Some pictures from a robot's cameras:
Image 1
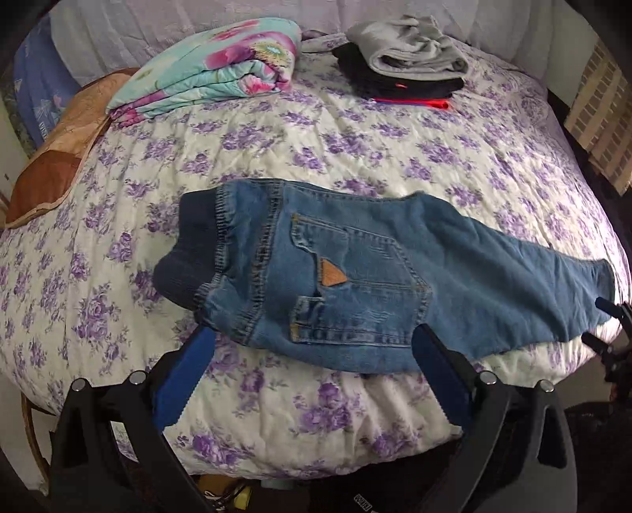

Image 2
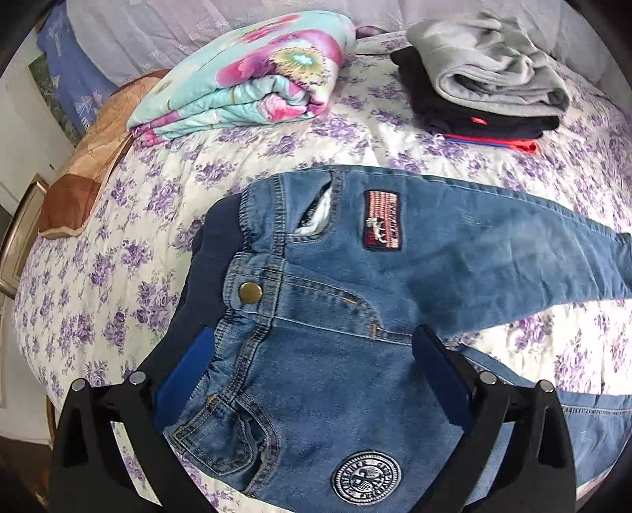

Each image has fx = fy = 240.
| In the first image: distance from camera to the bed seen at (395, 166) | 12.3 in |
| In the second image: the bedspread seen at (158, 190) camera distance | 12.1 in |
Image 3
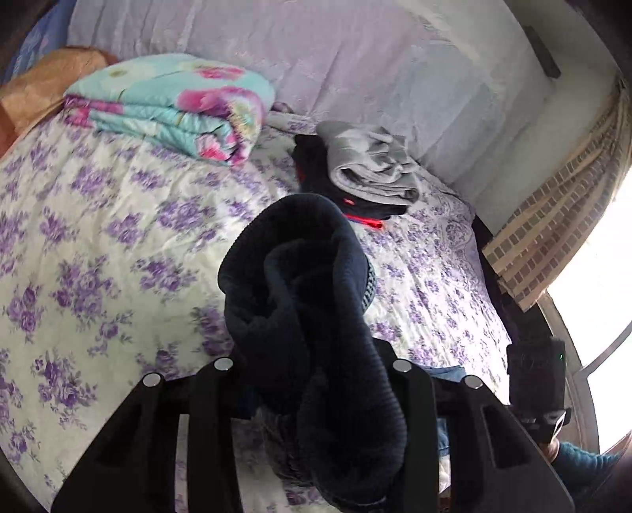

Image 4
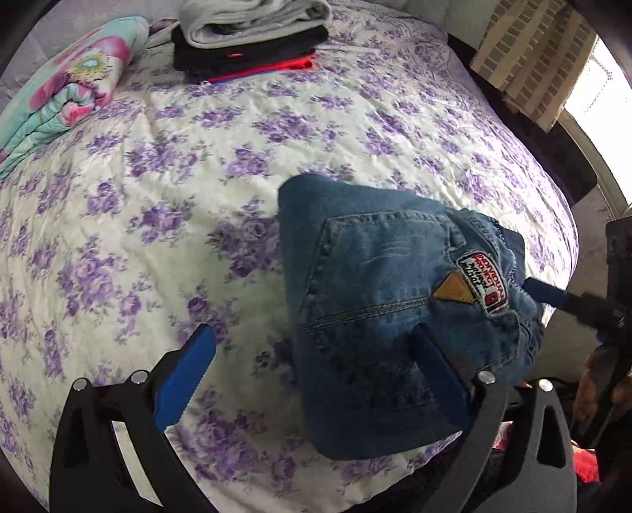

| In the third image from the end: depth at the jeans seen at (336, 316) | 6.8 in |
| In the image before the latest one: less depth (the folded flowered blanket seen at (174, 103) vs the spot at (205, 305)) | the spot at (205, 305) |
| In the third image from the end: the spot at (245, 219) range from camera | 7.9 in |
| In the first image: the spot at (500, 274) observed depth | 8.0 in |
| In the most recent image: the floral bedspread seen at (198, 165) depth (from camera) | 8.5 in |
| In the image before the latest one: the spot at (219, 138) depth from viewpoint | 14.1 in |
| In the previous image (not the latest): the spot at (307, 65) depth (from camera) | 22.9 in |
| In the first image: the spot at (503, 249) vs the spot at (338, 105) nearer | the spot at (503, 249) |
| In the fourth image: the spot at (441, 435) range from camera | 3.6 in |
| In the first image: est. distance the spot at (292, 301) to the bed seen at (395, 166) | 10.1 in |
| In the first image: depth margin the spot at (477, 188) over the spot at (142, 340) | 4.6 in |
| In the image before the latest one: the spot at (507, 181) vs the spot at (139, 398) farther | the spot at (507, 181) |
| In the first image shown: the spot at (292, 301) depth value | 6.2 in |
